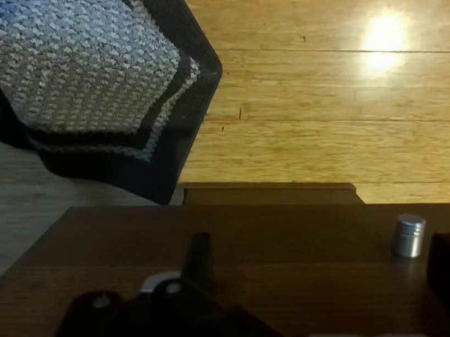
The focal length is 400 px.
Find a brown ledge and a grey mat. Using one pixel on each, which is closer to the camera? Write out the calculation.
Brown ledge: pixel (269, 195), depth ≈ 81.6 cm
Grey mat: pixel (81, 66), depth ≈ 67.8 cm
Comparison: 67.8 < 81.6
Closer to the camera: grey mat
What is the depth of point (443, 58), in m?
0.798
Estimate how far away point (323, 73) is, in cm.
80.0
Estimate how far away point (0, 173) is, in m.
0.879
